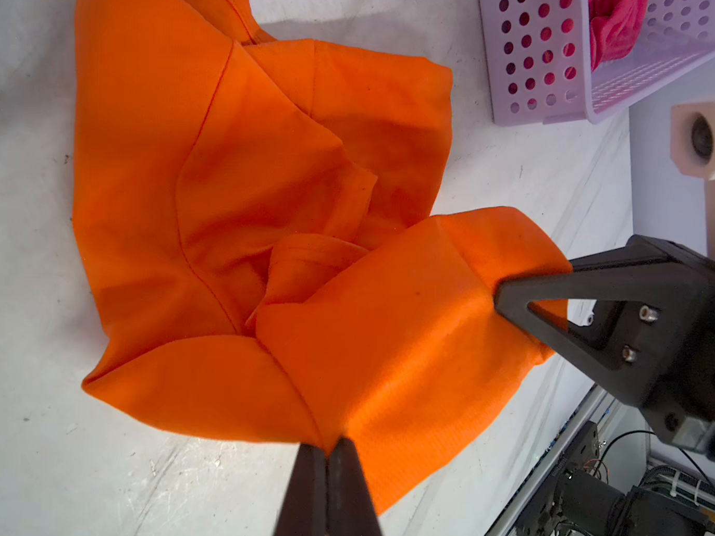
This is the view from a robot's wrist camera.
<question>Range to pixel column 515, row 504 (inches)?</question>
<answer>18.2</answer>
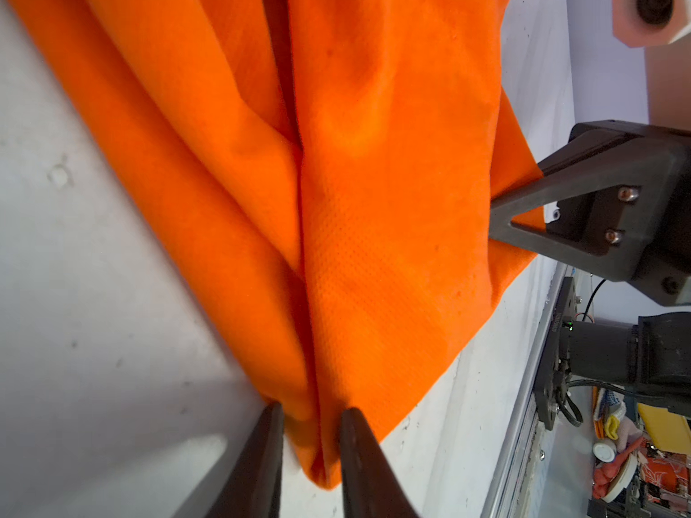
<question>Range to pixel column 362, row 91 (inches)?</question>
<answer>3.3</answer>
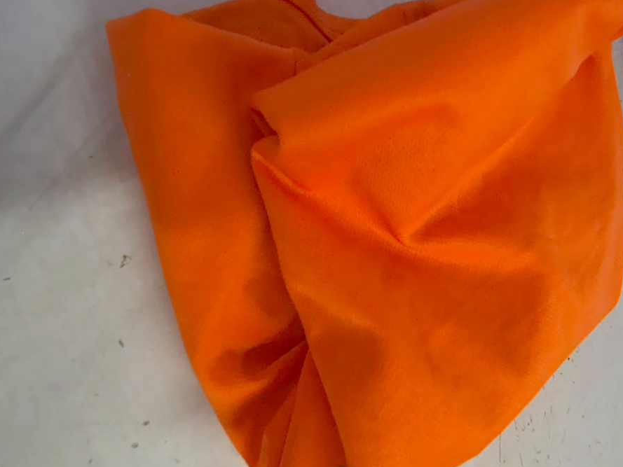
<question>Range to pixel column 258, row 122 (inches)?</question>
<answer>5.9</answer>
